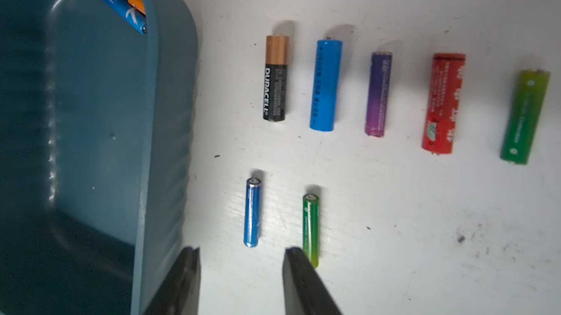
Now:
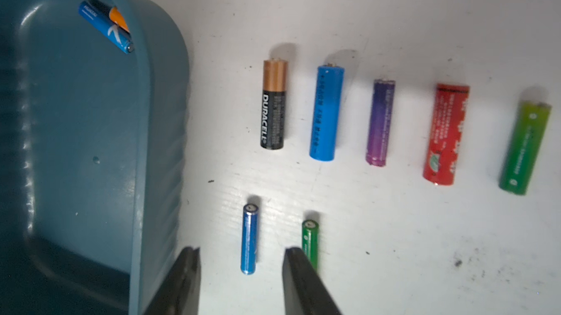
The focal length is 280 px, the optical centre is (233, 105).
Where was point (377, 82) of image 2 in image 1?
[375, 54]
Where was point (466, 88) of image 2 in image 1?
[461, 56]
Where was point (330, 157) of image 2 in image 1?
[329, 127]
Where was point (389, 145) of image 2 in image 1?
[387, 116]
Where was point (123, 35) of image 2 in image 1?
[139, 17]
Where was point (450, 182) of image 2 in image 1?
[448, 150]
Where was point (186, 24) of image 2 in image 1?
[196, 6]
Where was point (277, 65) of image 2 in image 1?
[278, 39]
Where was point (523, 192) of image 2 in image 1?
[524, 161]
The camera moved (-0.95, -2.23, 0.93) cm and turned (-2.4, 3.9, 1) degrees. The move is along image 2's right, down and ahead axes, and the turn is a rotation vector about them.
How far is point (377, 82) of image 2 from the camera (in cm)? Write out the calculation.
Same point in image 1: (375, 54)
Lens distortion: small
Corrected for the turn = (375, 54) rotated by (2.4, -3.9, -1) degrees = (352, 41)
Parallax in y = 41 - 82 = -41 px
Pixels from centre = 41 - 105 = -64 px
Depth = (focal length * move down - pixels from centre * move ahead) / parallax = (280 * (-2.23) - (-64) * 0.93) / (-41) = (-624.4 - (-59.52)) / (-41) = -564.88 / (-41) = 13.8 cm
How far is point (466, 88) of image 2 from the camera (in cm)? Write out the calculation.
Same point in image 1: (461, 56)
Lens distortion: small
Corrected for the turn = (461, 56) rotated by (2.4, -3.9, -1) degrees = (432, 43)
Parallax in y = 43 - 88 = -45 px
Pixels from centre = 43 - 105 = -62 px
Depth = (focal length * move down - pixels from centre * move ahead) / parallax = (280 * (-2.23) - (-62) * 0.93) / (-45) = (-624.4 - (-57.66)) / (-45) = -566.74 / (-45) = 12.6 cm
